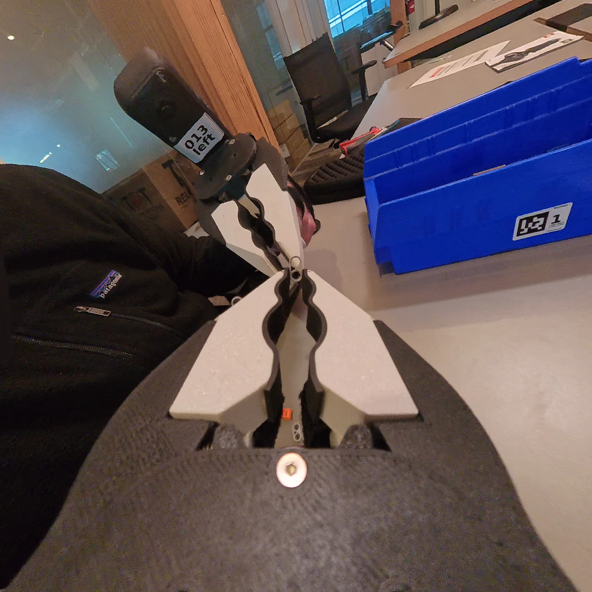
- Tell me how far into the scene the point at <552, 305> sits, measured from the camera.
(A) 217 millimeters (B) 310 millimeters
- (A) 217 millimeters
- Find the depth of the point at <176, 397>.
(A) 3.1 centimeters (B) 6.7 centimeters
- (B) 6.7 centimeters
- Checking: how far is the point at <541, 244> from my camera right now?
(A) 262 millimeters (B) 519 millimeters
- (A) 262 millimeters
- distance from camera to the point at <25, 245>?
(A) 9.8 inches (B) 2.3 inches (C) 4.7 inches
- (A) 9.8 inches
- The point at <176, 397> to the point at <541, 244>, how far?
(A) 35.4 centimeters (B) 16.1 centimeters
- (A) 35.4 centimeters
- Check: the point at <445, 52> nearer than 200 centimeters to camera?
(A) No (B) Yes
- (B) Yes
